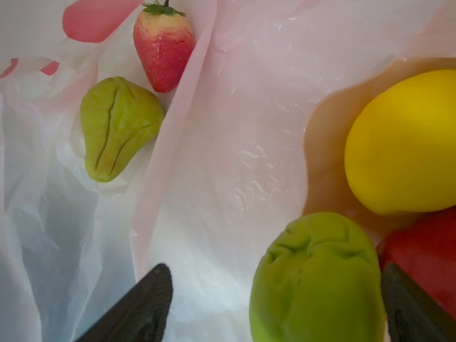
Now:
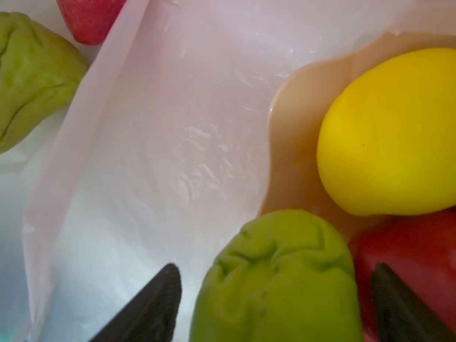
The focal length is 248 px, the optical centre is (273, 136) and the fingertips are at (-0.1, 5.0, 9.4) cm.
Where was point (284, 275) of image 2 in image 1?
[315, 258]
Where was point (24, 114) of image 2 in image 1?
[125, 149]
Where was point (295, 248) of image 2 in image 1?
[325, 239]
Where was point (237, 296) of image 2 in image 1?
[281, 273]
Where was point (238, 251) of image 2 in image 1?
[283, 243]
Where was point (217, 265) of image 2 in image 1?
[268, 254]
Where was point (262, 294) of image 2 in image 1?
[298, 271]
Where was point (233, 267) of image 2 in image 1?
[279, 254]
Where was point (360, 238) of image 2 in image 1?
[389, 237]
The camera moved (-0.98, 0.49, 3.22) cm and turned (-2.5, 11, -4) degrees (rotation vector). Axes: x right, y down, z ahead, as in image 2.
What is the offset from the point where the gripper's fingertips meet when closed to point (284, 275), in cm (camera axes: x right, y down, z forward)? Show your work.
Same point in image 1: (315, 258)
Lens distortion: small
With the camera's turn undone = (315, 258) rotated by (2.5, -11, 4) degrees = (259, 245)
Shift in y = 245 - 275 = -30 px
Pixels from centre = 245 - 136 = 109 px
Depth = (focal length * move down - pixels from centre * move ahead) / shift = (248 * 0.49 - 109 * 3.22) / (-30) = (121.52 - 350.98) / (-30) = -229.46 / (-30) = 7.6 cm
Right of the camera ~ 0.4 cm
Down from the camera ~ 4.0 cm
Offset = (right, down, depth) - fingertips = (0.4, 4.0, 7.6) - (-0.1, 5.0, 9.4) = (0.5, -1.0, -1.8) cm
Between the fingers? maybe
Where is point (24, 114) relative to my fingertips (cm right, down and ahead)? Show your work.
Same point in image 1: (125, 149)
Lens distortion: small
With the camera's turn undone = (125, 149) rotated by (2.5, -11, 4) degrees = (51, 126)
Shift in x = 51 - 24 = 27 px
Pixels from centre = 51 - 273 = -222 px
Depth = (focal length * move right - pixels from centre * move ahead) / shift = (248 * (-0.98) - (-222) * 3.22) / 27 = (-243.04 - (-714.84)) / 27 = 471.8 / 27 = 17.5 cm
Right of the camera = (x - centre x) * depth / focal length = (24 - 273) * 17.5 / 248 = -17.6 cm
Down from the camera = (y - centre y) * depth / focal length = (114 - 136) * 17.5 / 248 = -1.6 cm
Offset = (right, down, depth) - fingertips = (-17.6, -1.6, 17.5) - (-0.1, 5.0, 9.4) = (-17.5, -6.6, 8.1) cm
Between the fingers? no
